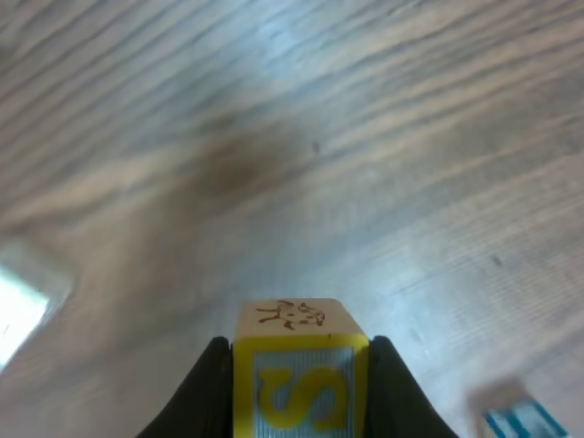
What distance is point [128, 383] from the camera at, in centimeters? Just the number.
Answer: 18.9
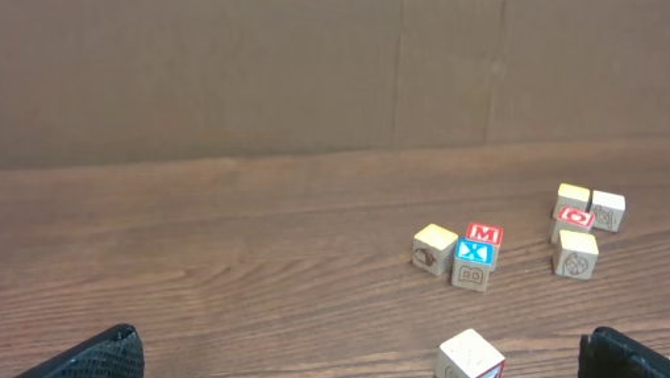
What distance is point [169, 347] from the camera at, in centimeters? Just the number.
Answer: 31.6
